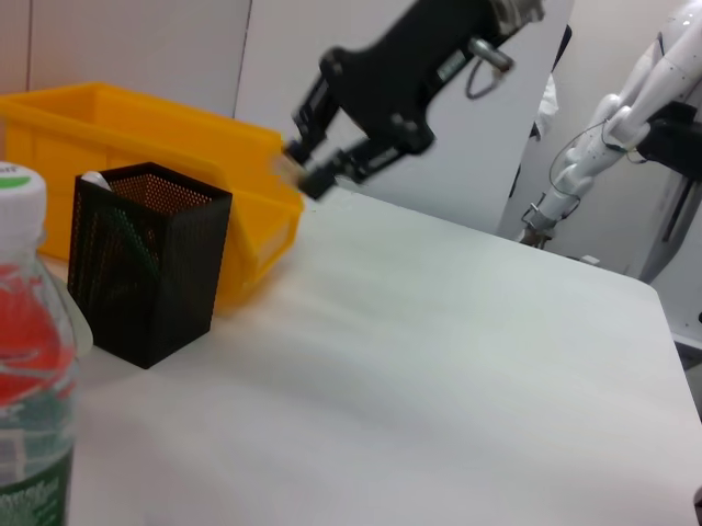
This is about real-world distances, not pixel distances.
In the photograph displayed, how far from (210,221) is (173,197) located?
0.053 m

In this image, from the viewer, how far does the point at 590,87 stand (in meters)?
2.469

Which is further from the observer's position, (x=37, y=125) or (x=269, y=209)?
(x=269, y=209)

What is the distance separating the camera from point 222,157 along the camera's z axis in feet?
2.007

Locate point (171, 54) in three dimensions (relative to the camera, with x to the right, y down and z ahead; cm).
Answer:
(-19.4, -23.9, 75.9)

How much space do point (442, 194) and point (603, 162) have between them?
1128 mm

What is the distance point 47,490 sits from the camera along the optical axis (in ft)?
0.763

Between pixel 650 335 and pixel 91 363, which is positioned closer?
pixel 91 363

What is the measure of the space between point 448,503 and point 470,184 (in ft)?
1.951

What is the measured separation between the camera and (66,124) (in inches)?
19.33

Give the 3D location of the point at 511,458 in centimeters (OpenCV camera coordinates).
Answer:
(11.0, 12.6, 44.0)

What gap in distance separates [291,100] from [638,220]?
190.3cm

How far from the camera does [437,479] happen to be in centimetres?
40.4

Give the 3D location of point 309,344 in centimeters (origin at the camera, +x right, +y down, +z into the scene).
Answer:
(-2.6, 6.1, 51.6)

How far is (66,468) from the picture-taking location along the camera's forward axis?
0.788ft

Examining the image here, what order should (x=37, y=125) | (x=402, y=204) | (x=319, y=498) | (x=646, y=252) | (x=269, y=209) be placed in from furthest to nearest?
(x=646, y=252) → (x=402, y=204) → (x=269, y=209) → (x=37, y=125) → (x=319, y=498)

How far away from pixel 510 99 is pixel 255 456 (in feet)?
2.083

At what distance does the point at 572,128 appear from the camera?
8.319 ft

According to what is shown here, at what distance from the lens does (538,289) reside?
72.7cm

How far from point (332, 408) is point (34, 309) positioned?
0.265m

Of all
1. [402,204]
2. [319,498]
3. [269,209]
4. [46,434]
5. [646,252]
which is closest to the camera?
[46,434]

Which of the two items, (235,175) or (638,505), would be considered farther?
(235,175)

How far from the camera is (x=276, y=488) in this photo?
1.205 feet
